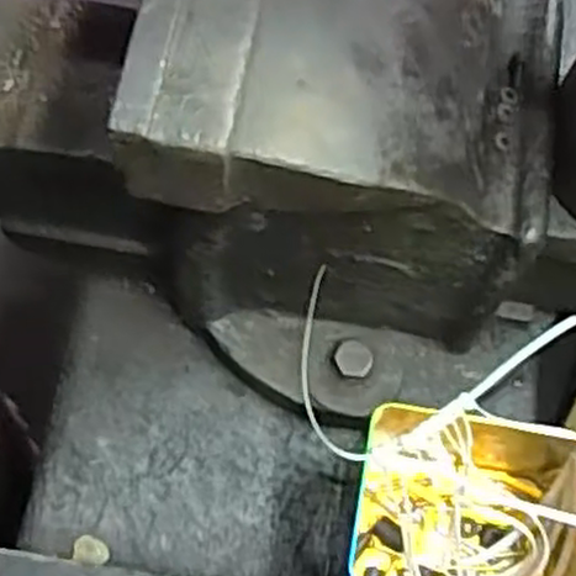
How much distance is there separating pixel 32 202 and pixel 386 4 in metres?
0.24

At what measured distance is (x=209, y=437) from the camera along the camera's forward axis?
1.847 feet

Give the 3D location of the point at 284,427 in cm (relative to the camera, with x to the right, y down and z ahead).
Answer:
(-0.3, 8.8, 56.4)

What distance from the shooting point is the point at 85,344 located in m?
0.58

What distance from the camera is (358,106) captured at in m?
0.37

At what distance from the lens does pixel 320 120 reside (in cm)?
35.7

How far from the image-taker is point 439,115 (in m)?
0.40

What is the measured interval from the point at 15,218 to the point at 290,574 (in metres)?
0.27

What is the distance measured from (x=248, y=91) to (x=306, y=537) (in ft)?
0.99

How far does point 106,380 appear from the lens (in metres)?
0.57

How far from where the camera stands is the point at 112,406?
0.57 meters

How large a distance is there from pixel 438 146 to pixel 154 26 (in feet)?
0.43

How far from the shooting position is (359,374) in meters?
0.54

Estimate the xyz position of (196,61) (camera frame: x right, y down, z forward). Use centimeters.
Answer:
(-3.5, -8.8, 34.9)

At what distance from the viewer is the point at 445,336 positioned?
549 millimetres

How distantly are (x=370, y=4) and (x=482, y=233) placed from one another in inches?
4.55

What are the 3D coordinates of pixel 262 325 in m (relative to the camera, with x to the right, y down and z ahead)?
(-0.016, 0.023, 0.556)
